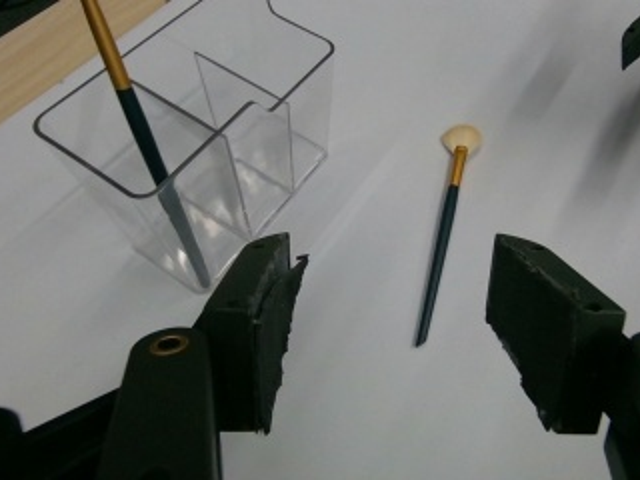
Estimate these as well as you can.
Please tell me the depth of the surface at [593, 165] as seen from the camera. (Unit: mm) Close to 300 millimeters.
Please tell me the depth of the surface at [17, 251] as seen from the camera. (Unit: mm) Close to 266 millimeters.
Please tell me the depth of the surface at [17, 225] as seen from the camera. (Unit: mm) Close to 273 millimeters.
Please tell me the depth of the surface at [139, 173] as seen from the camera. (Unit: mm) Close to 234 millimeters.
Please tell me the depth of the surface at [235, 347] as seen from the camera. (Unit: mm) Close to 73 millimeters.
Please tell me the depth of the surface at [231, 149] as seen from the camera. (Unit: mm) Close to 188 millimeters.
